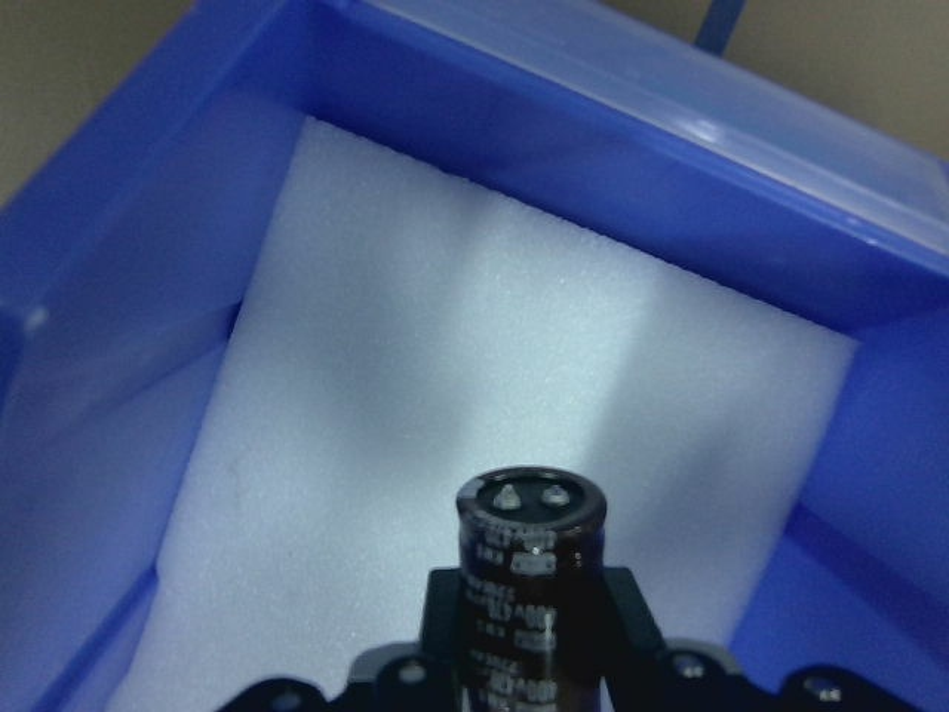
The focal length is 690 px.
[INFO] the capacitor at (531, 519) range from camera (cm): 14.1
